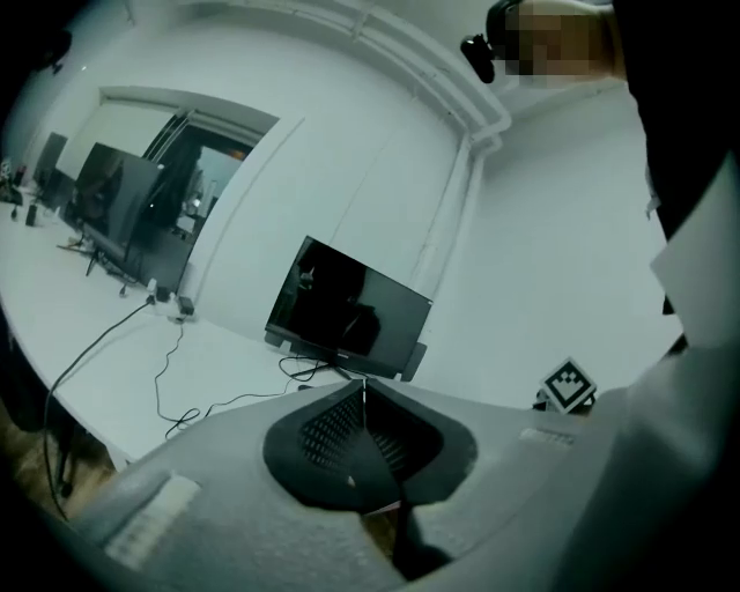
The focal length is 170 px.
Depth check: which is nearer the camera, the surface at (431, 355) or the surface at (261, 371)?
The surface at (261, 371).
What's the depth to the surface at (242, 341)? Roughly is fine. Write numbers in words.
Sixty centimetres.
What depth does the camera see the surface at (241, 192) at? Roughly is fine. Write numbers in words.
Sixty-four centimetres.
